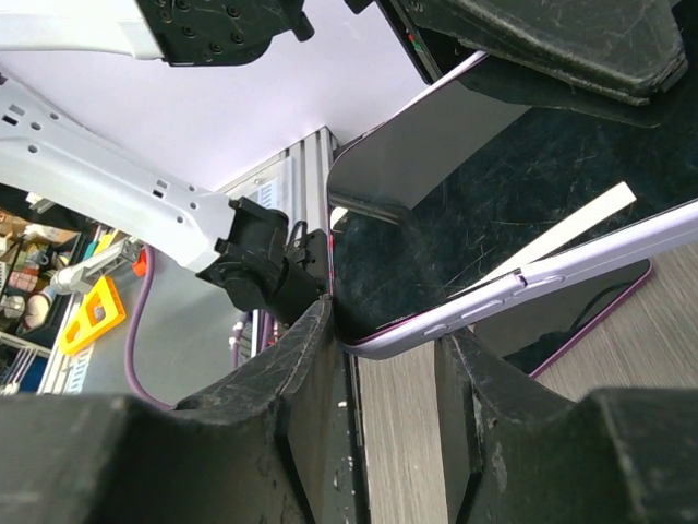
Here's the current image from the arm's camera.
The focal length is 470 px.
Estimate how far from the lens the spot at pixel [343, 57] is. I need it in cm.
65.2

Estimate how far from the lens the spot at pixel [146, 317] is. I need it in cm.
75.0

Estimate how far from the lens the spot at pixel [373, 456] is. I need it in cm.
41.3

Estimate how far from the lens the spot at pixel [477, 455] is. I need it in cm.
7.5

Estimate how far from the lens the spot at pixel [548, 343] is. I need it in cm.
36.5

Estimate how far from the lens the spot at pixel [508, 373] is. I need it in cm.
8.9

